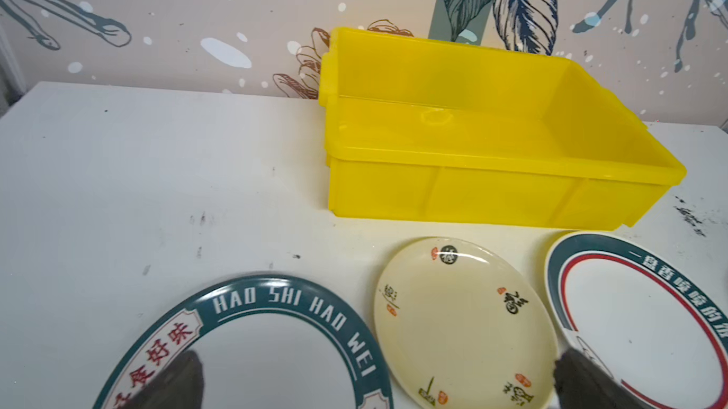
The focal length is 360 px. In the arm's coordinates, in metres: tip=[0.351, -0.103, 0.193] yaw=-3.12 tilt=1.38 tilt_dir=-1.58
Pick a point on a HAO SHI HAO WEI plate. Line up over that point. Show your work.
HAO SHI HAO WEI plate: pixel (267, 381)
Spot straight below the gripper: below the picture
Offset right in the picture ≈ -0.045 m
Offset up in the picture ≈ 0.066 m
Picture right, in the arm's axes = (cos(yaw), sin(yaw)) = (cos(-3.12), sin(-3.12)) = (-1.000, -0.022)
Picture up, in the arm's axes = (-sin(yaw), cos(yaw)) = (0.022, -1.000)
Move = offset right × picture right + offset up × picture up = -0.045 × (-1.000, -0.022) + 0.066 × (0.022, -1.000) = (0.046, -0.065) m
Target = tip + move = (0.351, -0.103) + (0.046, -0.065) = (0.397, -0.168) m
Length of the move = √(0.046² + (-0.065)²) = 0.080 m
Lined up already (within 0.02 m)? 0.080 ≥ 0.02, so no
